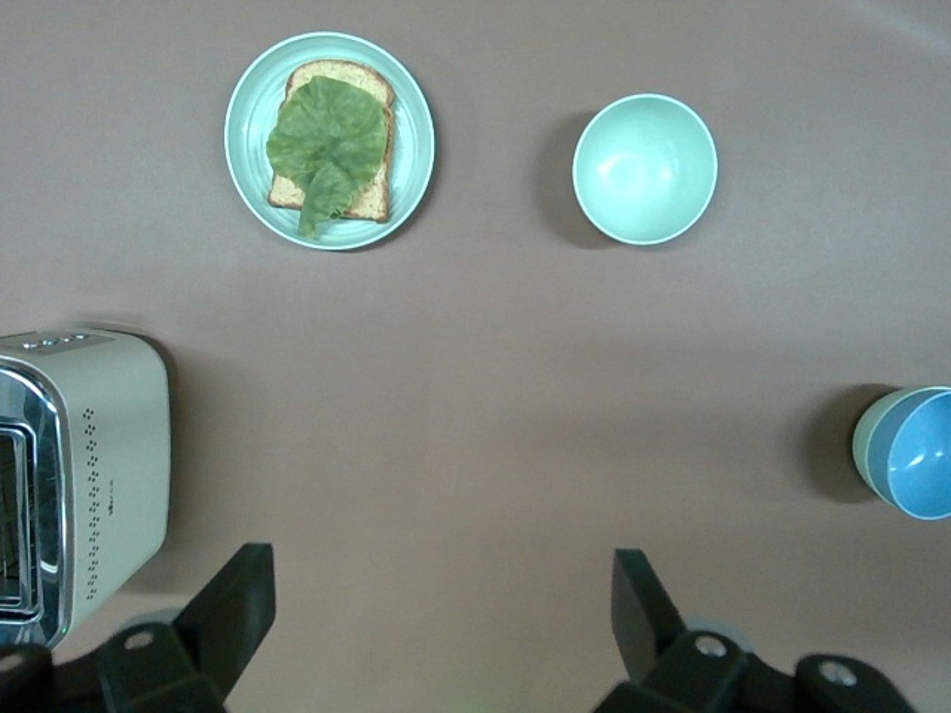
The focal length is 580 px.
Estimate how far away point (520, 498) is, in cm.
63.4
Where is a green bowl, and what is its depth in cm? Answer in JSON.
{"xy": [645, 155], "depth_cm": 56.8}
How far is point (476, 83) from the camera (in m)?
0.56
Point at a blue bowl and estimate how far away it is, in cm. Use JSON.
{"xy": [907, 449], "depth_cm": 59.2}
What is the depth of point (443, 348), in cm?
60.6
